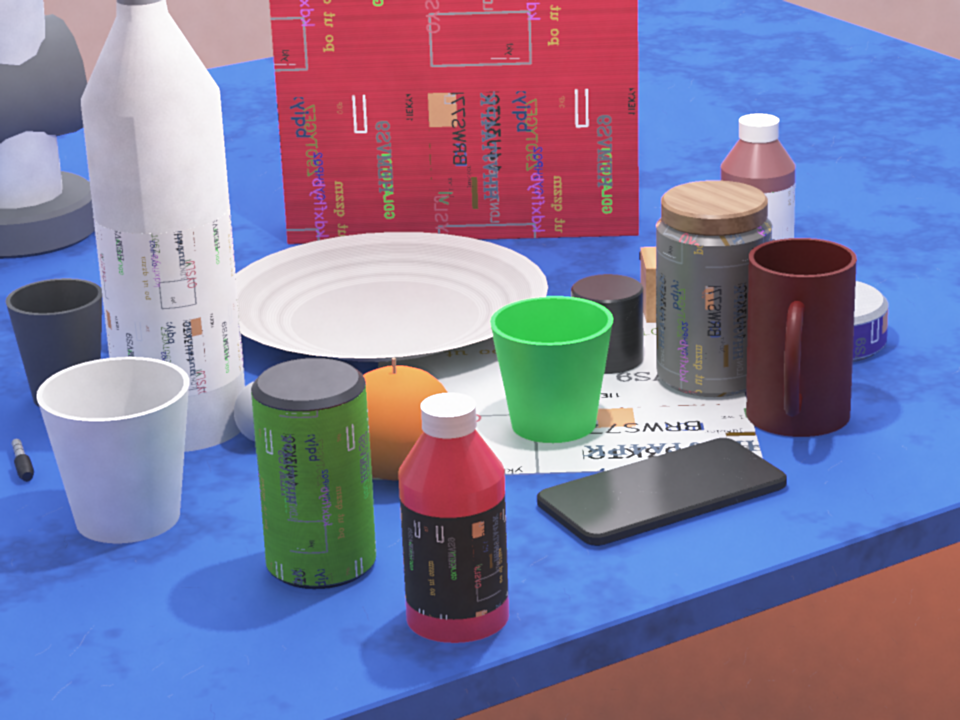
Where along the depth axis is the surface at [486, 254], counting from the camera in centimeters? Roughly is fine. Write numbers in words. One hundred sixty-nine centimetres
In this picture, how far from the camera is the surface at [697, 699] in centimeters? Roughly is fine. Write numbers in words. Two hundred forty-one centimetres
How far back from the lens is the cup @ [120, 453] in centimeters? Roughly is fine. Write numbers in words. One hundred twenty-nine centimetres
Depth estimate for the plug @ [22, 462], please. (in centimeters) Roughly is fine. Write numbers in words. One hundred forty-one centimetres
The surface at [715, 168] and the jar @ [706, 284]: which of them is farther from the lens? The surface at [715, 168]
Report the depth value at the surface at [628, 395]. (in centimeters) Roughly is fine. Write numbers in words. One hundred forty-nine centimetres
Say whether the surface at [596, 522] sits closer to the lens than the surface at [59, 141] does. Yes
depth from camera for the surface at [576, 39]
(in centimeters) Roughly is fine. Write numbers in words. One hundred seventy-one centimetres
